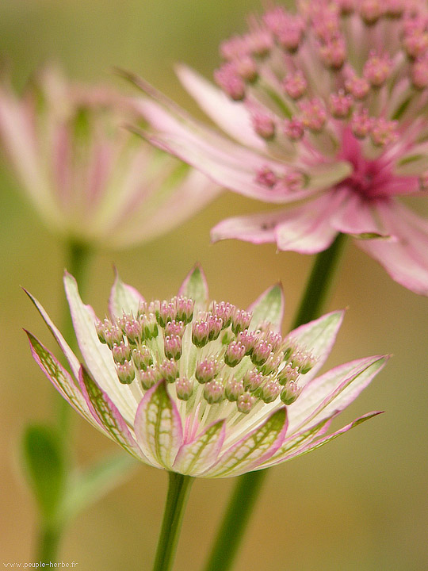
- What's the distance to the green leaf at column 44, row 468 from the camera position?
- Approximately 10.9 centimetres.
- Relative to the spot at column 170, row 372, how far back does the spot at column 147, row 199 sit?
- The spot at column 147, row 199 is 5.0 centimetres farther back.
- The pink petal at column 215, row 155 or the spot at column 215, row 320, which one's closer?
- The spot at column 215, row 320 is closer.
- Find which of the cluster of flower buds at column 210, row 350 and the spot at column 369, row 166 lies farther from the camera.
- Looks like the spot at column 369, row 166.
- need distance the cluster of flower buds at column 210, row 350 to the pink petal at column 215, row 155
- My estimate is 3.1 centimetres.
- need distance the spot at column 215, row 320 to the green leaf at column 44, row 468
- That's roughly 3.5 centimetres.
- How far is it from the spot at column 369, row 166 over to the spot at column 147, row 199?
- Somewhere around 3.1 centimetres.
